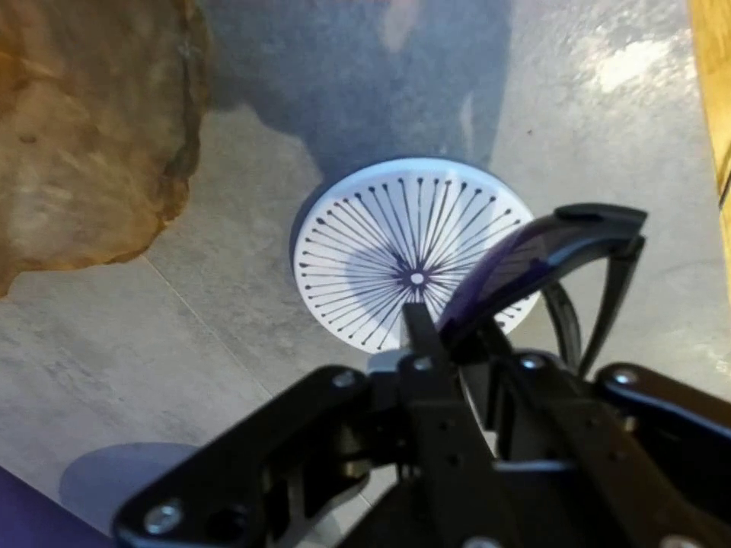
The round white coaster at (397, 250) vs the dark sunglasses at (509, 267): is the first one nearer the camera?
no
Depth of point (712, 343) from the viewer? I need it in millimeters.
252 millimeters
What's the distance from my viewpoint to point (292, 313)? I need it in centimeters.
26.2 centimeters
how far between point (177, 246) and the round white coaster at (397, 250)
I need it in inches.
3.8 inches
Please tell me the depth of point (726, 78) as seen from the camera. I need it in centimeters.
88.7 centimeters
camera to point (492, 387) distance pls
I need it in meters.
0.138 meters
